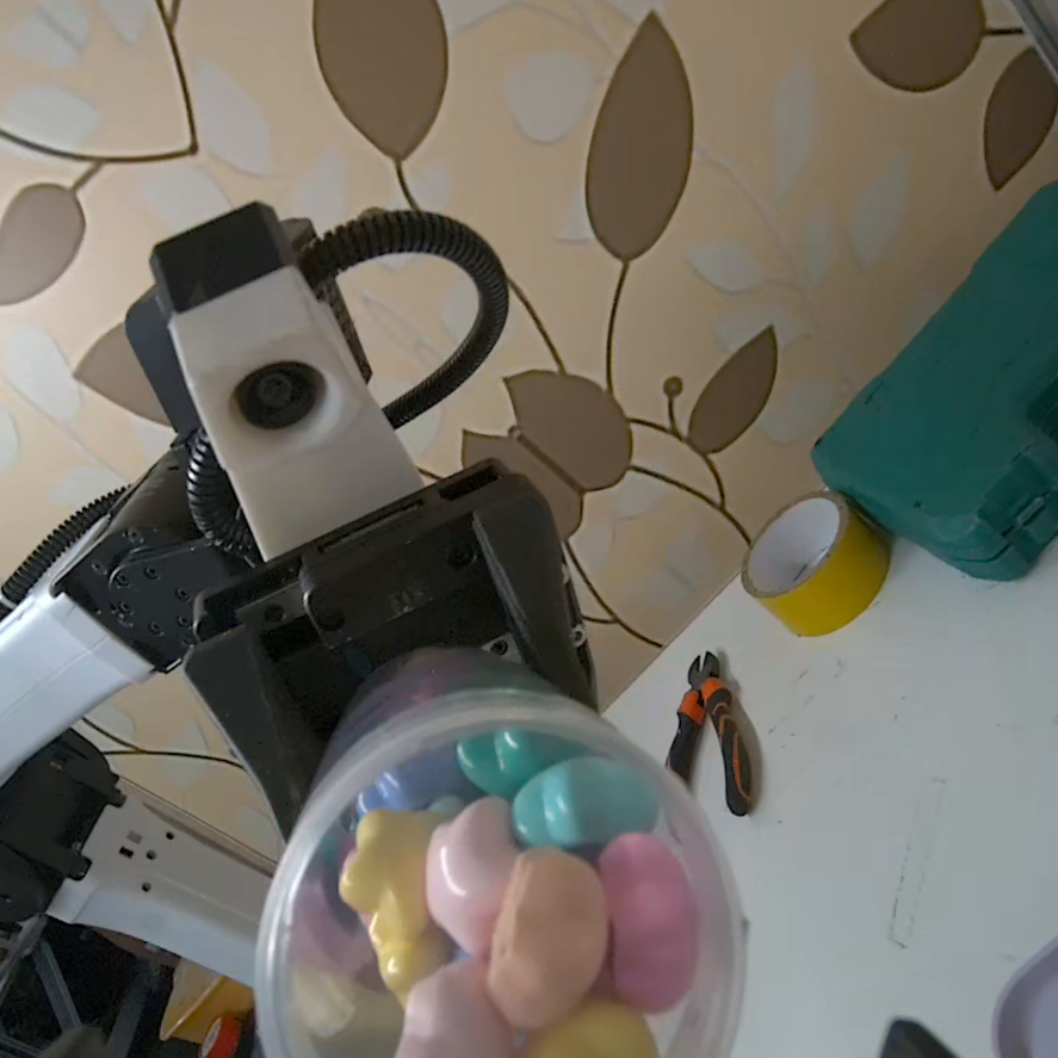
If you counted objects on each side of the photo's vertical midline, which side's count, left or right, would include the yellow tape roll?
Right.
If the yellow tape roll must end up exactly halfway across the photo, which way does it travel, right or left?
Left.
